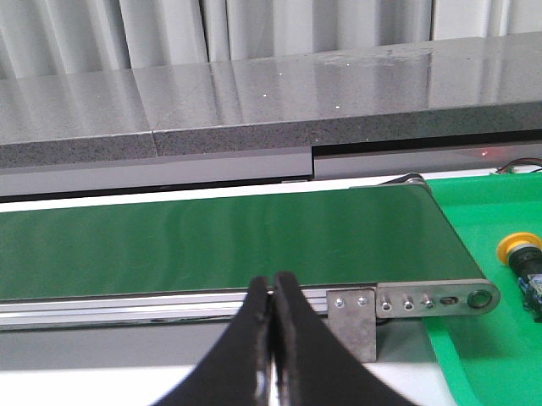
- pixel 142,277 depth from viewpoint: 32.2 cm
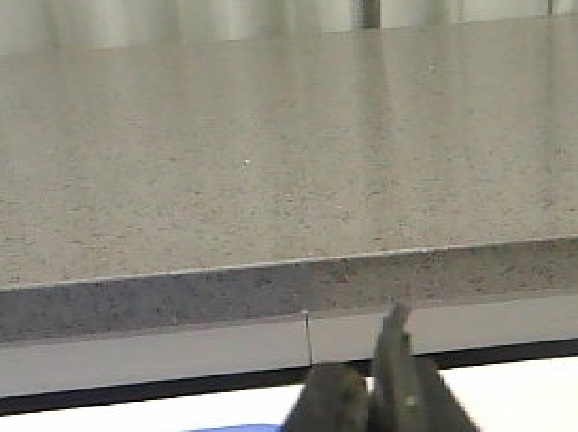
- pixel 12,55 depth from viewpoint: 121.6 cm
